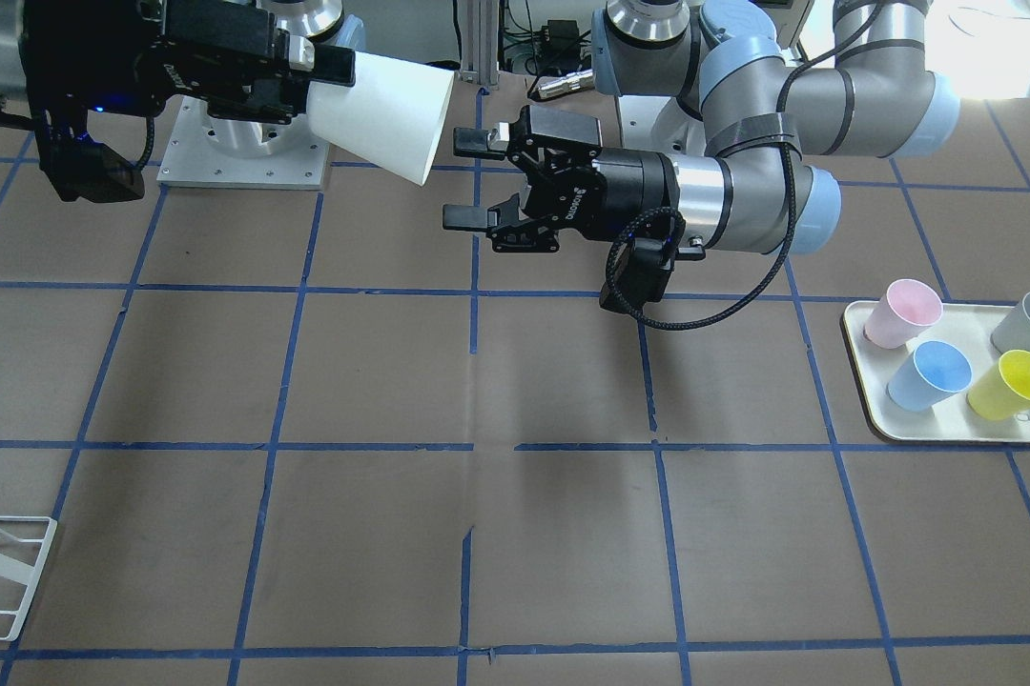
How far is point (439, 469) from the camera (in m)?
0.836
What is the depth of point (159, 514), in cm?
79.5
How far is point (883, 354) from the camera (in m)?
0.944
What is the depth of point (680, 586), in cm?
77.7
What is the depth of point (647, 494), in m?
0.829
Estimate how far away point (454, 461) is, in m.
0.839
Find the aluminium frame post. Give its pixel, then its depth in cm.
(479, 17), 108.5 cm
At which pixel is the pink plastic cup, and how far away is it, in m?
(908, 308), 0.939 m
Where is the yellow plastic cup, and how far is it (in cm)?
(1020, 381), 88.4 cm
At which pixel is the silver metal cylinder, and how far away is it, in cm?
(572, 82), 117.9 cm
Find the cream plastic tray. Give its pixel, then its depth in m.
(927, 369), 0.895 m
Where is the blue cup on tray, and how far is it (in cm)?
(936, 372), 89.5 cm
